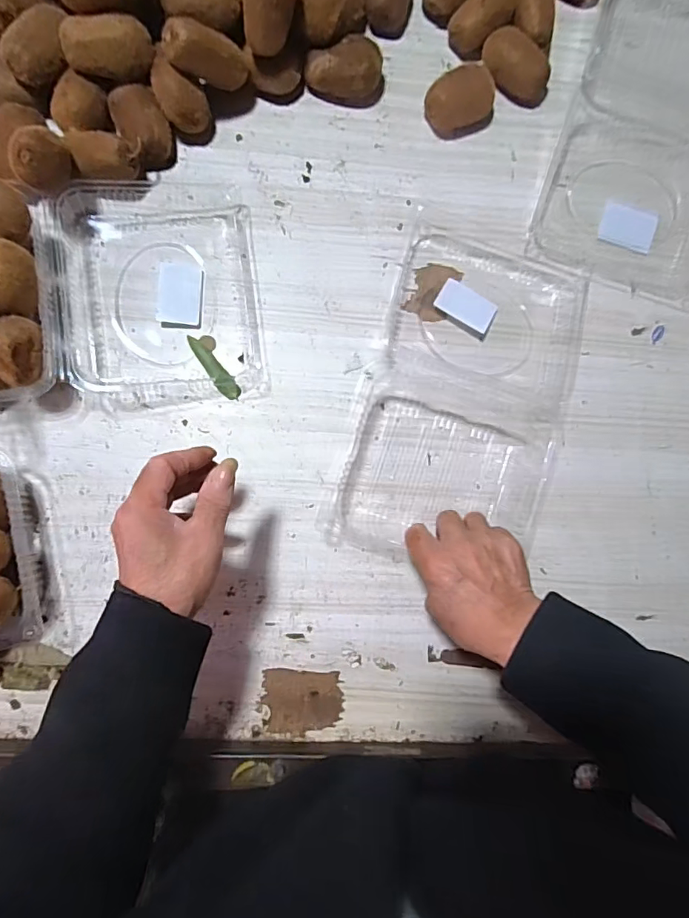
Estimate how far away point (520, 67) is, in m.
0.521
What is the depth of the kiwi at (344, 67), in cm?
52.2
